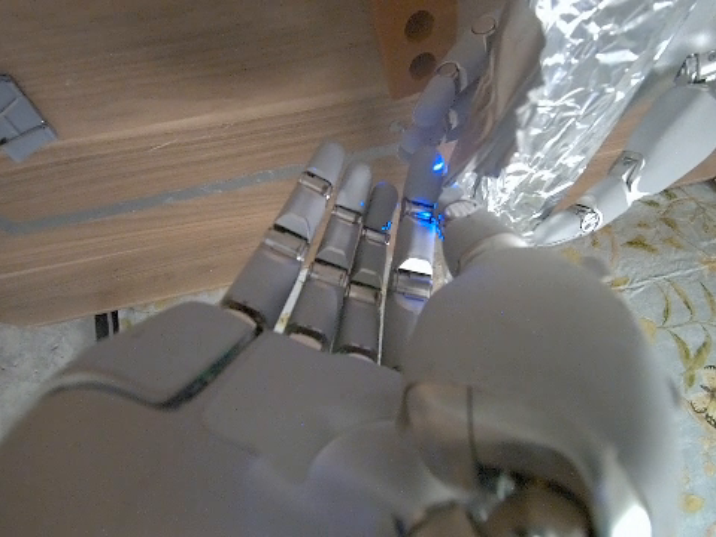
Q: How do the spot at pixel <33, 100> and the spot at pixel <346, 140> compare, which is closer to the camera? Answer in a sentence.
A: The nearer to the camera, of the spot at pixel <33, 100> and the spot at pixel <346, 140>, is the spot at pixel <33, 100>.
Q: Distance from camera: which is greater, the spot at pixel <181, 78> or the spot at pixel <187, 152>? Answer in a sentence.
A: Depth comparison of the spot at pixel <181, 78> and the spot at pixel <187, 152>: the farther is the spot at pixel <187, 152>.
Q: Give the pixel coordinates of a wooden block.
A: <412, 30>
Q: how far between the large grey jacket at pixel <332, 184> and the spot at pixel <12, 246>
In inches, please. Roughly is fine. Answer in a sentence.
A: The camera can't see the large grey jacket from here.
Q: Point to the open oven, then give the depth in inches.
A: I'd need a view that shows the open oven, and this one doesn't.
